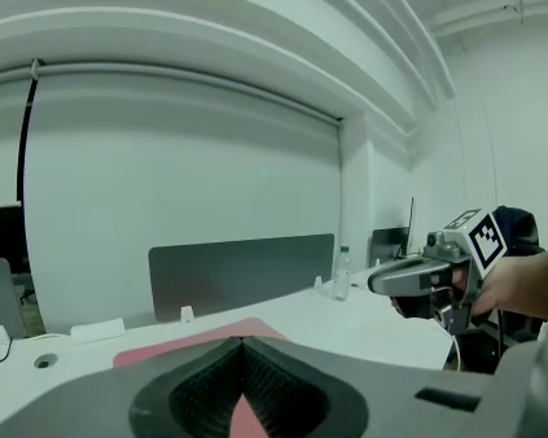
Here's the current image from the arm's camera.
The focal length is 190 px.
The camera sees the point at 130,314 at a depth of 637 mm.
The camera is separated from the point at 395,239 by 1485 mm.
Relative to the camera, the point at 201,87 sits at a depth of 825 mm.
Going straight from the point at 104,298 to the point at 229,367 covers 865 mm.
The camera's distance to the point at 104,298 comes out to 576 mm.
Between the point at 220,148 and the point at 102,366, the nearer to the camera turns out to be the point at 102,366.
As the crow flies, the point at 130,314 to the point at 395,239 is 1819 mm.
Seen from the camera, the point at 229,367 lies at a depth of 83 mm.
